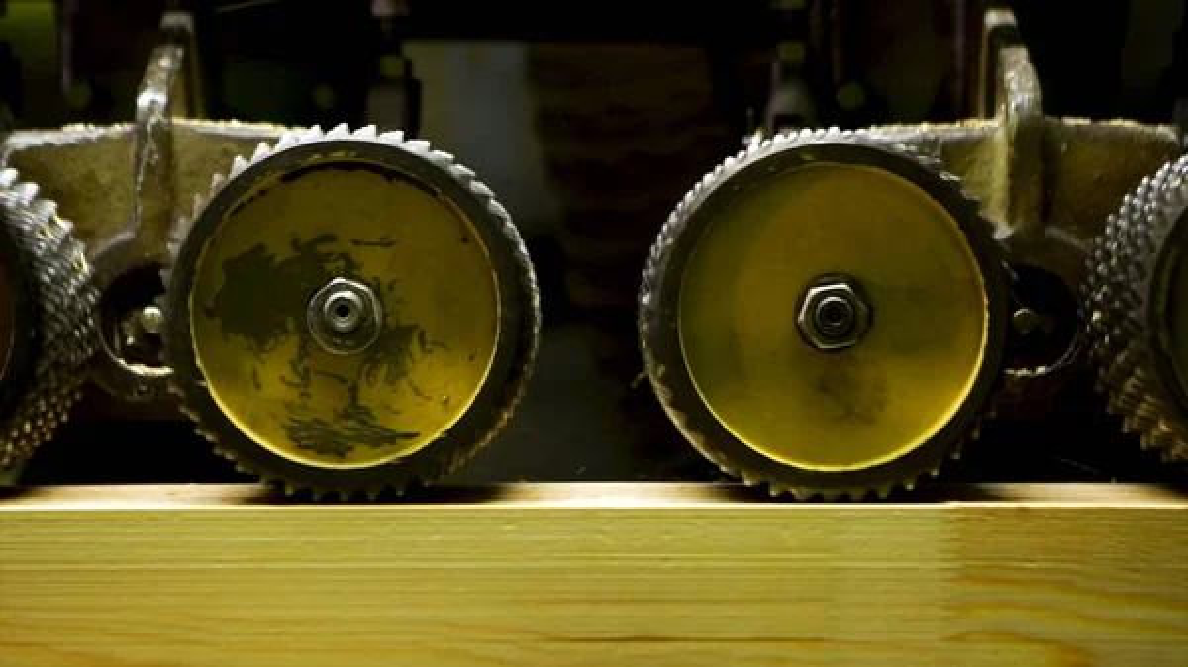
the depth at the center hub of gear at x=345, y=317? Its depth is about 75.4 cm.
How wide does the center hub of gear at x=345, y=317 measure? 2.9 cm
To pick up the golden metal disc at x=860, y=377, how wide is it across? It measures about 11.7 cm.
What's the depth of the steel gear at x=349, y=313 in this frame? Maybe 75.4 cm.
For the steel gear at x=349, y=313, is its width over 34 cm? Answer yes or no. no
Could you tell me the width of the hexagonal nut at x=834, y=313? I'd estimate 2.7 cm.
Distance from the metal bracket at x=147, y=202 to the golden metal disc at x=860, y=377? roughly 31.1 cm
